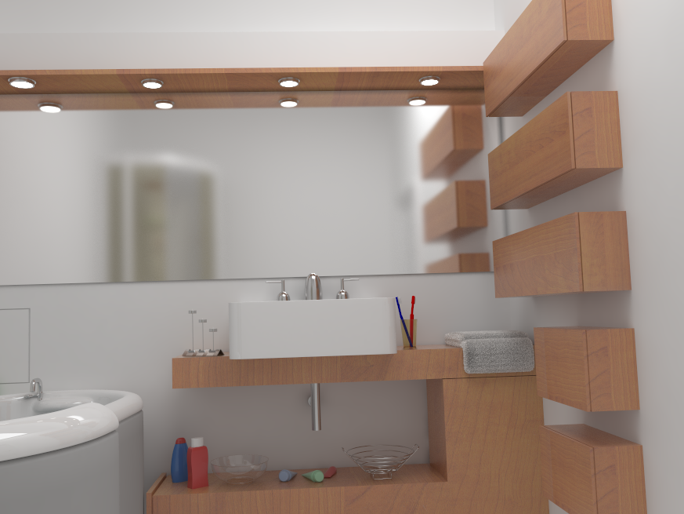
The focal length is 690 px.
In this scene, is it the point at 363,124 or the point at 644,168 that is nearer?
the point at 644,168

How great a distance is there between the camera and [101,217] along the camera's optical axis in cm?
318

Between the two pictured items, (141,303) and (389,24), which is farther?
(389,24)

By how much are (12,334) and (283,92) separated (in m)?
1.67

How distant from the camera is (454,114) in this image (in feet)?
11.0

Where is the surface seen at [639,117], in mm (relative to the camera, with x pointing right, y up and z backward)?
(881, 413, -2072)

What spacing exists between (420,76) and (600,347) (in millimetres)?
1561

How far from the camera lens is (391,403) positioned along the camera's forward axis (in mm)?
3227

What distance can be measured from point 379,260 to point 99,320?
132cm

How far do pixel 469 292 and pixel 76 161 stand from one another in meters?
1.94

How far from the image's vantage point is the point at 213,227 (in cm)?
322

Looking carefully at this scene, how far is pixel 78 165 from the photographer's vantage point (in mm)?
3190

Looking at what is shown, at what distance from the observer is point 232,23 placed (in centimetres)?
331

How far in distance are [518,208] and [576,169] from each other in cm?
81

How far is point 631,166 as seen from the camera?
2127 millimetres

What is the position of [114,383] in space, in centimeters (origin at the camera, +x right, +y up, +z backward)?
(-103, -57, -313)

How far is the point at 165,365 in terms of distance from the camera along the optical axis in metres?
3.16

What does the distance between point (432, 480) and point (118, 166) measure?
1.97 m

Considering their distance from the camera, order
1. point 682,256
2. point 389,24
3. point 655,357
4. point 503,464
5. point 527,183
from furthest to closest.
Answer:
point 389,24 > point 503,464 > point 527,183 > point 655,357 > point 682,256

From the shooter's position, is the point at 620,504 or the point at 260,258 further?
the point at 260,258

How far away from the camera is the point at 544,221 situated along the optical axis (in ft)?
9.35

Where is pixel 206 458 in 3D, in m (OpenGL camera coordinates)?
(-0.57, -0.84, -2.90)

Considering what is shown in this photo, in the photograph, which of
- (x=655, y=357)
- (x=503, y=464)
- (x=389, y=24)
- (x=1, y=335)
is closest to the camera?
(x=655, y=357)
